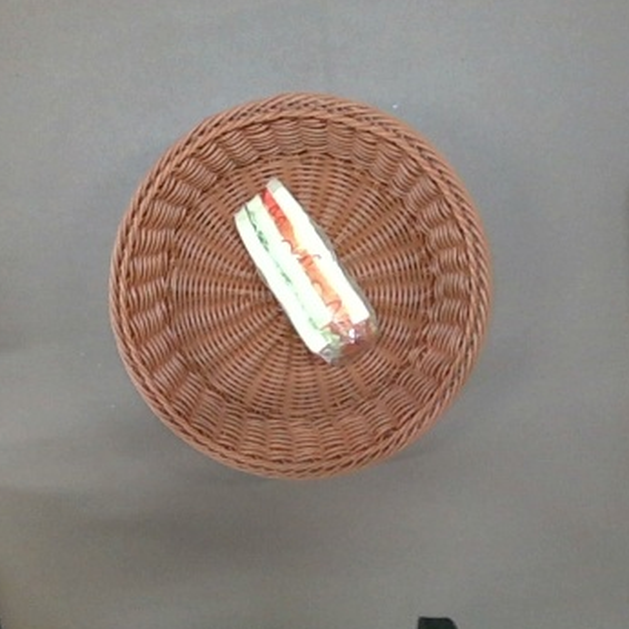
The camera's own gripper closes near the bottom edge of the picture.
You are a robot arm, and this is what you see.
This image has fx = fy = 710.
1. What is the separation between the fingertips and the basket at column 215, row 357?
44.7 centimeters.
